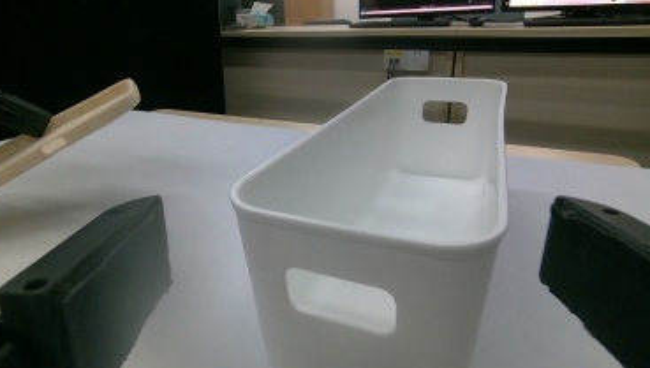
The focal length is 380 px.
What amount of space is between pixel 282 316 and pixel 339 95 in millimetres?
1559

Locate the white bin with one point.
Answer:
[386, 228]

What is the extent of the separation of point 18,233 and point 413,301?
0.333 metres

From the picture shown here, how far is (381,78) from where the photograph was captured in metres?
1.541

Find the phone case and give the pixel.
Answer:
(32,145)

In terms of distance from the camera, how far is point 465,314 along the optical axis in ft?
0.405

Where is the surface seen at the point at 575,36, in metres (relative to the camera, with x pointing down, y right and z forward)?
(-0.372, 0.627, 0.962)

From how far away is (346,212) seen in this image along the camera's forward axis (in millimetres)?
279

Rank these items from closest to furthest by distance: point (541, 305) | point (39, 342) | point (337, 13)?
1. point (39, 342)
2. point (541, 305)
3. point (337, 13)

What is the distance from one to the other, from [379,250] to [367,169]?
0.196 meters

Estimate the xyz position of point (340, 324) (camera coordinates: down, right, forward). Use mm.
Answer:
(53, 6, 143)

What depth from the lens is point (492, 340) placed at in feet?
0.678

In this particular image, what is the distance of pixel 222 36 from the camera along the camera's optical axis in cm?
138.5

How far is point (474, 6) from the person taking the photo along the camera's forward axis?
1.602 meters

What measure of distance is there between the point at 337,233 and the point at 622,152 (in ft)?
5.228

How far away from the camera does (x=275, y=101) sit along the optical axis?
1796mm

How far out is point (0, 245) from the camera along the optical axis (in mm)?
291

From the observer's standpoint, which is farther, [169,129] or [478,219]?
[169,129]

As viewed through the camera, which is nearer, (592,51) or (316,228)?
(316,228)
